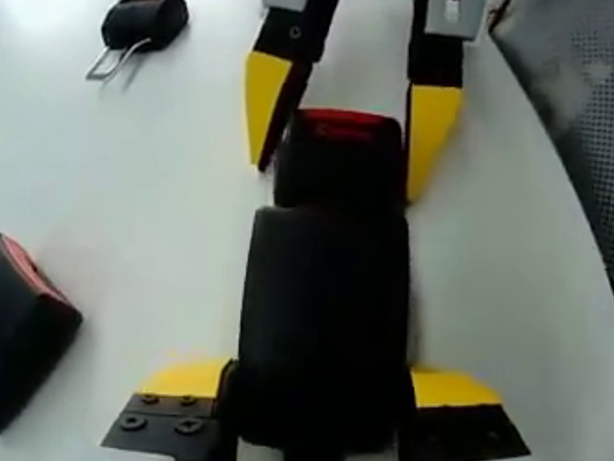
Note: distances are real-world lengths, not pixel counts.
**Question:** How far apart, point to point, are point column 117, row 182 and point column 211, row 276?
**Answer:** 6.9 cm

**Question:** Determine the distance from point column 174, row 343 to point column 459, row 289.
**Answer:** 10.8 cm

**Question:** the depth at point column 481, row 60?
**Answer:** 21.3 cm

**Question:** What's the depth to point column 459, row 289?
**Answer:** 14.3 cm

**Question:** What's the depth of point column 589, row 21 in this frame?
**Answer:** 16.5 cm

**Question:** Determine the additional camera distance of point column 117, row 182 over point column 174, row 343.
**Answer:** 3.4 cm

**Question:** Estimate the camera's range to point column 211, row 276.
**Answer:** 14.6 cm

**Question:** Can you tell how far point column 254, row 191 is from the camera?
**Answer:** 16.5 cm

